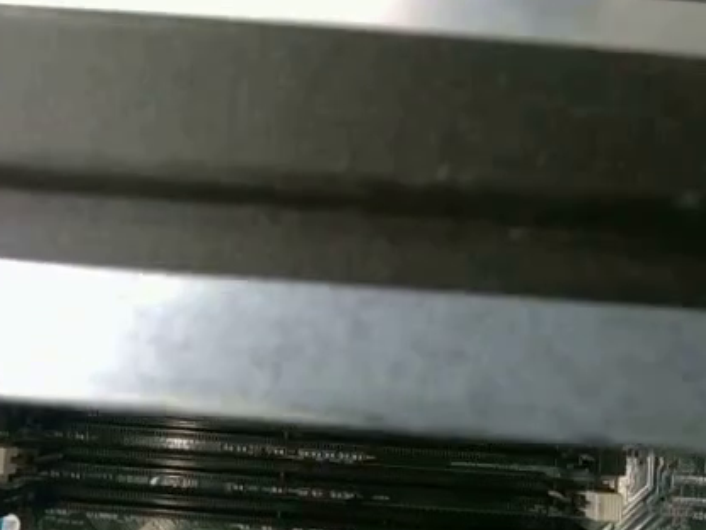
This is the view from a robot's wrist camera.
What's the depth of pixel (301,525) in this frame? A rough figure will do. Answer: The camera is 17 centimeters from pixel (301,525).
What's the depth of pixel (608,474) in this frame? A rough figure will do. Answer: The camera is 16 centimeters from pixel (608,474).
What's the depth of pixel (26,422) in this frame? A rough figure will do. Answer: The camera is 17 centimeters from pixel (26,422).
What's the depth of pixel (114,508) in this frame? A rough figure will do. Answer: The camera is 17 centimeters from pixel (114,508).
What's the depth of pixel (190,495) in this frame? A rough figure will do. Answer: The camera is 17 centimeters from pixel (190,495).
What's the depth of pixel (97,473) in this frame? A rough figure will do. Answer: The camera is 17 centimeters from pixel (97,473).
